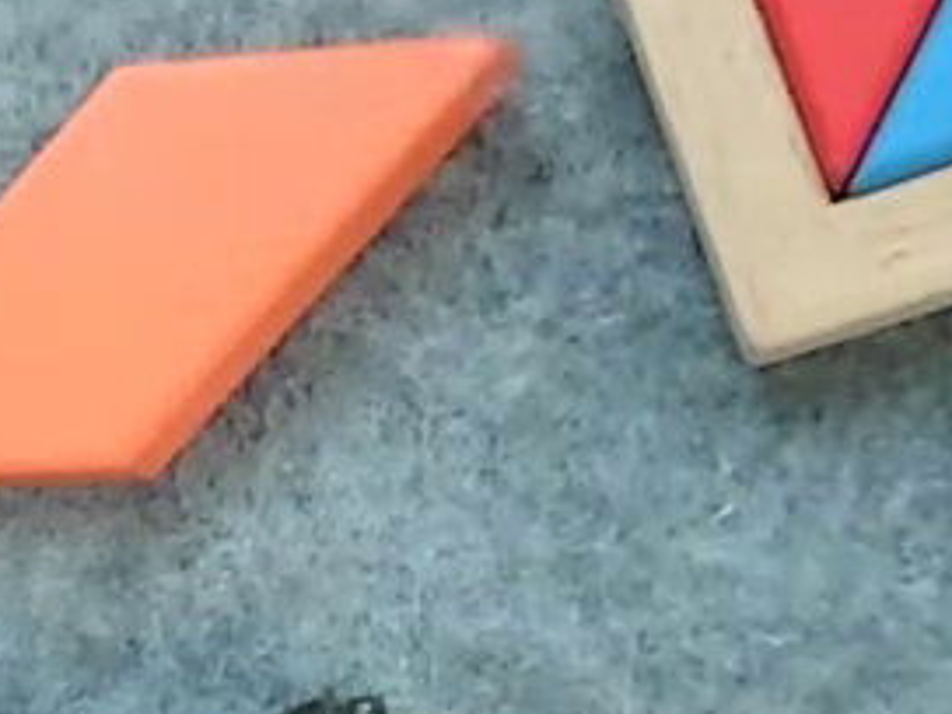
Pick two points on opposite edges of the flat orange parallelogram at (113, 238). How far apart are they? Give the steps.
True span: about 2.6 cm
Endpoints: (30, 163), (256, 367)
Apparent span = sqrt((256 - 30)^2 + (367 - 163)^2) = 304 px
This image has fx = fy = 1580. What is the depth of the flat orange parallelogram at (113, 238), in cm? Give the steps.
Distance from the camera = focal length * true span / apparent span = 1580 * 2.6 / 304 = 13.5 cm
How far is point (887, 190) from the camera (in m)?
0.12
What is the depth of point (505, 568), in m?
0.13
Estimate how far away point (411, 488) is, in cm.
13.6
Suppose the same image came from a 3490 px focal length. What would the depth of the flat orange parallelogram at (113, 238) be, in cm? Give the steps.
Distance from the camera = focal length * true span / apparent span = 3490 * 2.6 / 304 = 29.8 cm
